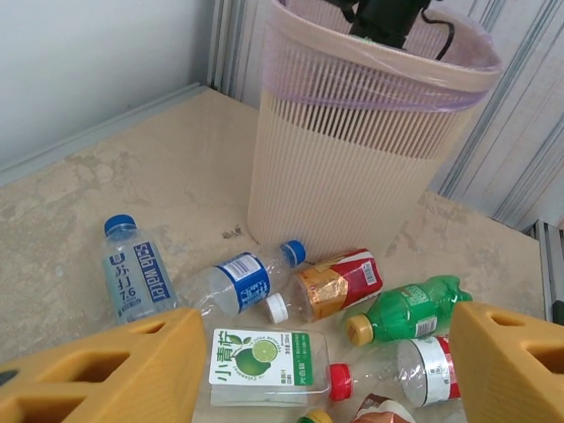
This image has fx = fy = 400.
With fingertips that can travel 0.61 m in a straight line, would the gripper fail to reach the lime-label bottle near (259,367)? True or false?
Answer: False
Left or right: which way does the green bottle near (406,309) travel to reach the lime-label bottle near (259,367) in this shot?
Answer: Left
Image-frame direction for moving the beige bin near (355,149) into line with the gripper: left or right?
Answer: Left
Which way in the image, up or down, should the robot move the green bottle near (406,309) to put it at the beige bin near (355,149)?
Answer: Up
